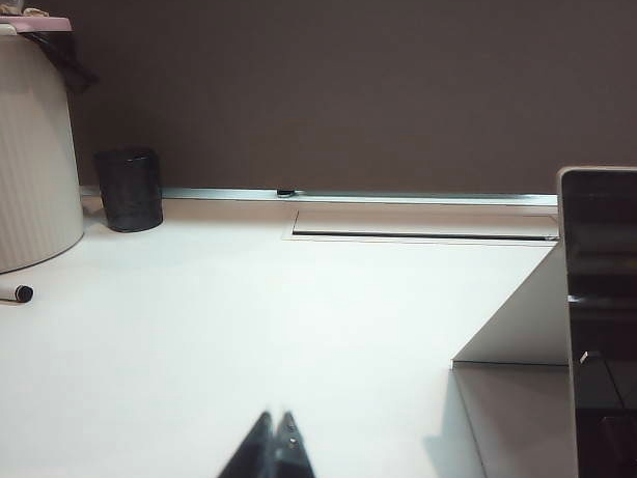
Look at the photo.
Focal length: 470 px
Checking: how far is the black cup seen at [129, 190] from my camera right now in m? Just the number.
0.626
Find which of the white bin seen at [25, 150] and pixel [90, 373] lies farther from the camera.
white bin seen at [25, 150]
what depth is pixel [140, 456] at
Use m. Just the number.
0.305
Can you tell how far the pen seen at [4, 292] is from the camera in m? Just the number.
0.473
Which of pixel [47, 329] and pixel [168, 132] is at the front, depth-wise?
pixel [47, 329]
